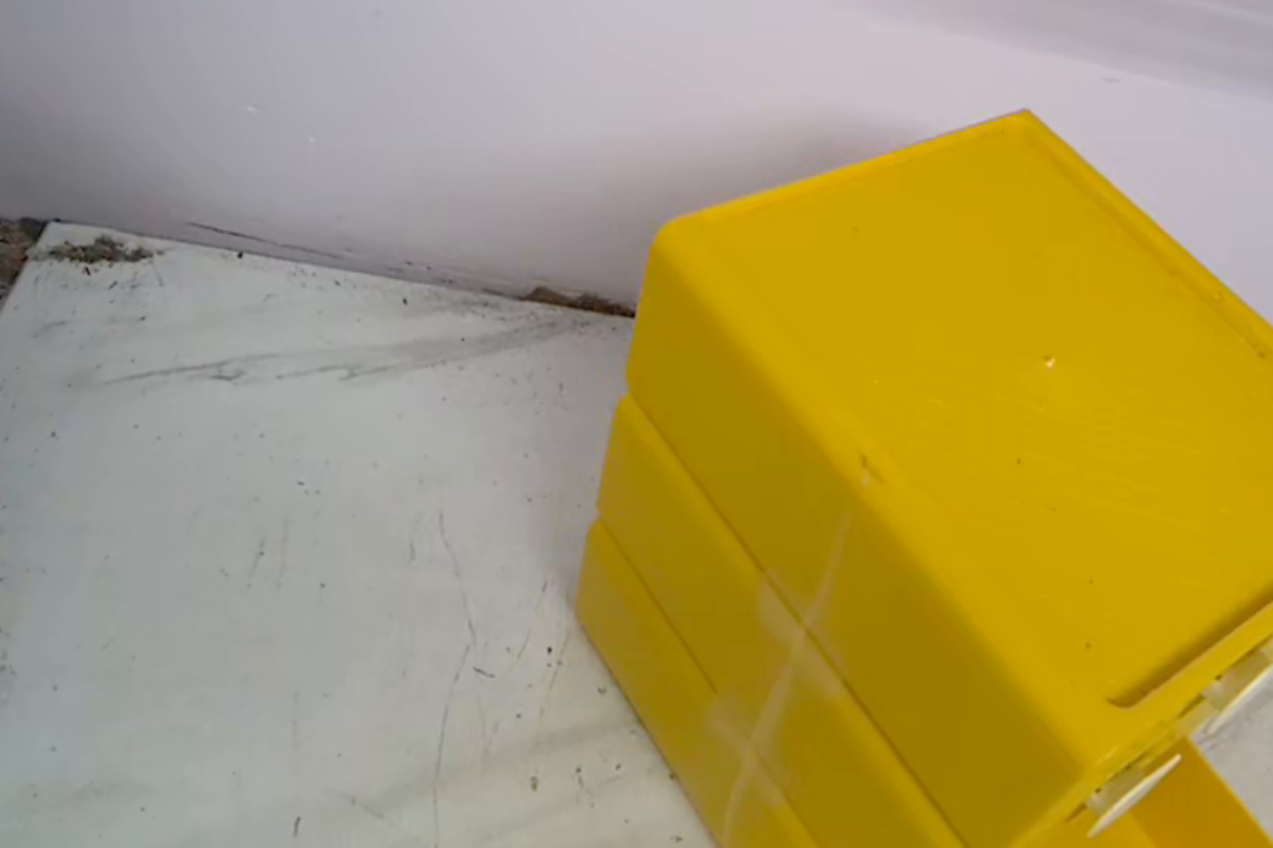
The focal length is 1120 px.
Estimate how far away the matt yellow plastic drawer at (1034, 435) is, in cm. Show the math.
Actual size ≈ 20.2 cm
Edges: (840, 172), (1219, 684)
Size in the image = sqrt((1219 - 840)^2 + (684 - 172)^2) = 637 px
Depth = focal length * actual size / size in the image = 1120 * 20.2 / 637 = 35.5 cm
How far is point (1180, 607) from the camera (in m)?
0.312
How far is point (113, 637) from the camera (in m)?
0.484
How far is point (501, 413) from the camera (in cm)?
60.2
